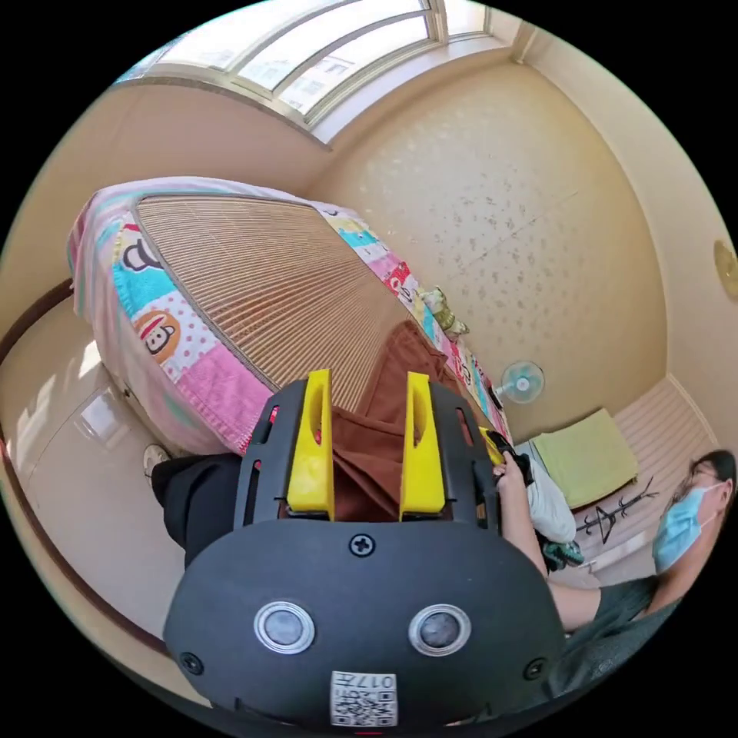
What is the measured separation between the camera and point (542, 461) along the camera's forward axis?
1.917m

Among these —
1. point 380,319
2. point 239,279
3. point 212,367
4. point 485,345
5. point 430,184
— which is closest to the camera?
point 212,367

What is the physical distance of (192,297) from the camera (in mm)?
260

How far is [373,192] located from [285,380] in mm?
1799

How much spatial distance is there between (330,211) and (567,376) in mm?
2573

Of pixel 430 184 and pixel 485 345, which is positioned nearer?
pixel 430 184

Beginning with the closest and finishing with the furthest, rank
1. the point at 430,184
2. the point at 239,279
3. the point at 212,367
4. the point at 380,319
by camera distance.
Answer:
the point at 212,367 → the point at 239,279 → the point at 380,319 → the point at 430,184

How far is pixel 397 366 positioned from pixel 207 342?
514 mm

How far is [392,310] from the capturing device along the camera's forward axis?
0.905 m

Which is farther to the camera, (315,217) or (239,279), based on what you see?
(315,217)

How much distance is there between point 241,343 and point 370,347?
359 mm

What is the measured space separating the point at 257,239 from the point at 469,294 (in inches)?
64.60

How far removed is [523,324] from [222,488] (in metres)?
2.162

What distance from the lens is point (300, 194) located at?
4.443 feet

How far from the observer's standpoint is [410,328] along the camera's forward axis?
2.991ft

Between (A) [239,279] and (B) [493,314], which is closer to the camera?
(A) [239,279]

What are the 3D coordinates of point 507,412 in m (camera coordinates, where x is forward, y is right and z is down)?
(2.115, 1.485, 0.410)

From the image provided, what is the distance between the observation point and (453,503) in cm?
6.0

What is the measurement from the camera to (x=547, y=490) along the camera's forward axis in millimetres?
680

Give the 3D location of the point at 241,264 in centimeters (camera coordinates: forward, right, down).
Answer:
(37.3, -27.8, -23.4)

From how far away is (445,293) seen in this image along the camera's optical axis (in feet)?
5.485

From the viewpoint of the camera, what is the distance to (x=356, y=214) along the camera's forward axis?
1.410 m

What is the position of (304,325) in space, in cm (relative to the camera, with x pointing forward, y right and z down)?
(44.6, -14.7, -10.6)
